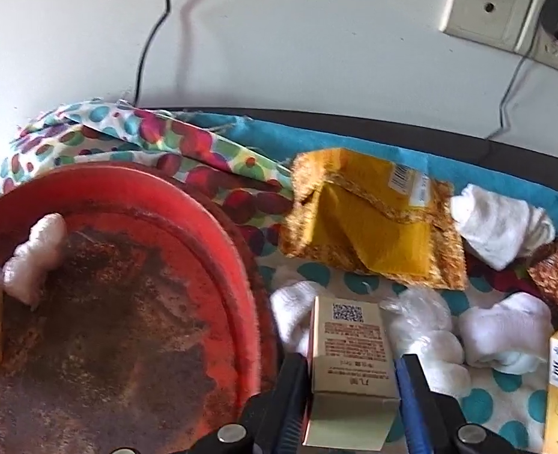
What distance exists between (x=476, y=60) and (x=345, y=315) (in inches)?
13.54

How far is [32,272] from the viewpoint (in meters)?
0.221

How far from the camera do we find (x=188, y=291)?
0.244 meters

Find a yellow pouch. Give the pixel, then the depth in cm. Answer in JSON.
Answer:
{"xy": [374, 222], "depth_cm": 25.0}

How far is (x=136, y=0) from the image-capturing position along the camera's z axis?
1.075 feet

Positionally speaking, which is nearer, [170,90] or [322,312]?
[322,312]

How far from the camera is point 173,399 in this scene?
0.632 ft

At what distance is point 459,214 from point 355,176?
78mm

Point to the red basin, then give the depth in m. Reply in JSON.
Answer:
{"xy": [242, 270], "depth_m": 0.210}

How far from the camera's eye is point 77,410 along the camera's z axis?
0.604 feet

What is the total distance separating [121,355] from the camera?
211 millimetres

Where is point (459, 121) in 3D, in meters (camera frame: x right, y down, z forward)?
(0.206, -0.130, 0.385)

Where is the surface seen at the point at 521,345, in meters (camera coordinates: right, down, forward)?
(0.135, 0.066, 0.167)

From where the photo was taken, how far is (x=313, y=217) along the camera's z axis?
8.92 inches

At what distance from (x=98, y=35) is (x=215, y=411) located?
1.354 feet

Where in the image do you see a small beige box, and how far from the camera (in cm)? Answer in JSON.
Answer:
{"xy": [350, 348], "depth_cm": 11.8}

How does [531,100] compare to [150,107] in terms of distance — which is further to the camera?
[150,107]

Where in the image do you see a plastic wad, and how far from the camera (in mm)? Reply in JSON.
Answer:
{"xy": [426, 330], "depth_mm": 183}

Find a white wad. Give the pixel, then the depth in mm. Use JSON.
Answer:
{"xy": [33, 258], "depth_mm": 225}

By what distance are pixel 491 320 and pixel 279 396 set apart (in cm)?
15.1

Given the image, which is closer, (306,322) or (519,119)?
(306,322)

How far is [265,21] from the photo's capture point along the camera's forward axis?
34.0cm
